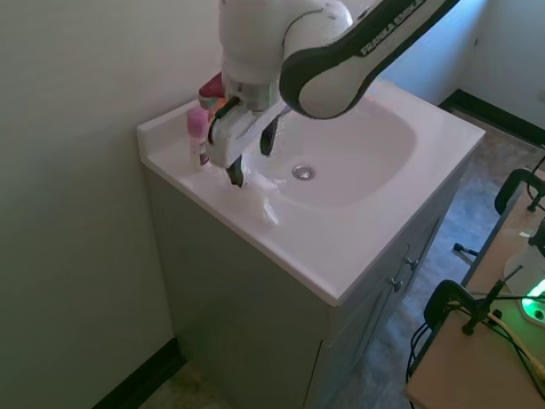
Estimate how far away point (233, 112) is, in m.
0.63
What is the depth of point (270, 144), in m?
0.80
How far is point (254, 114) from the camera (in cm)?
67.2
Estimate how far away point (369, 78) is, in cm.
51.7
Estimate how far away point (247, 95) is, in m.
0.62
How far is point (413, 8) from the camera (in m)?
0.47
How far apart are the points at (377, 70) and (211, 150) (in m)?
0.27
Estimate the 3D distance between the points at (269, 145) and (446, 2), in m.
0.42
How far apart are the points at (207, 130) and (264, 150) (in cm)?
19.9
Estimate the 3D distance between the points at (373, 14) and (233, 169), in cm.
35.6
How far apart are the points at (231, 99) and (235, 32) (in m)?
0.10
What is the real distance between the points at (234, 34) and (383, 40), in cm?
18.8
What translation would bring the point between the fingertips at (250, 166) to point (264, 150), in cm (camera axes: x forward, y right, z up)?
1.8, 2.2, 2.9
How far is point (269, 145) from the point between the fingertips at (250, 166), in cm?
4.9
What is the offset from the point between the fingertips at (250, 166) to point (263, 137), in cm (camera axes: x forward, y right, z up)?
-0.3, 2.3, 5.0
